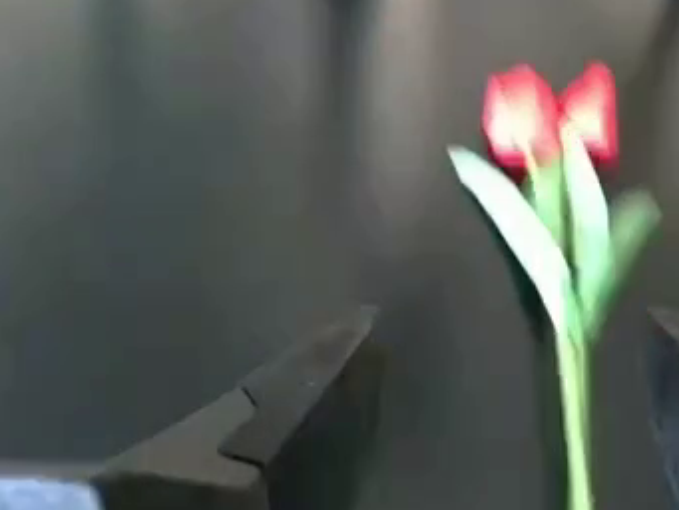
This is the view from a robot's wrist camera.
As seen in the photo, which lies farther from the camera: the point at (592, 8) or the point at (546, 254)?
point at (592, 8)
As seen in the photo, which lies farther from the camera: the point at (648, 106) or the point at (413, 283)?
point at (648, 106)
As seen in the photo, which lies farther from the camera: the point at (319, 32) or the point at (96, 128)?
point at (319, 32)
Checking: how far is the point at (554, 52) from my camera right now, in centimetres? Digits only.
38.8
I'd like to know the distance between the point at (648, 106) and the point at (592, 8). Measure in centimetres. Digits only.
10.2
